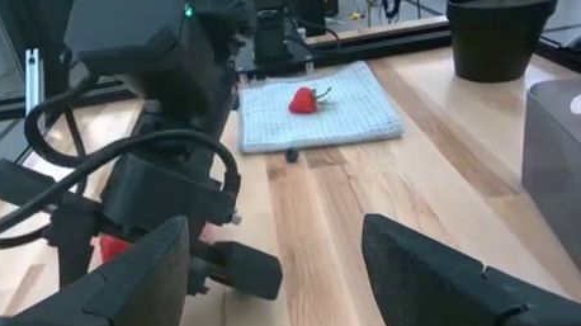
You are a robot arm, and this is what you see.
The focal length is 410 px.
Q: Give the horizontal offset in the image from the fingertips to the small red strawberry at pixel [305, 102].
A: 7.3 cm right
Q: What's the approach distance from the fingertips to the small red strawberry at pixel [305, 102]?
A: 40.4 cm
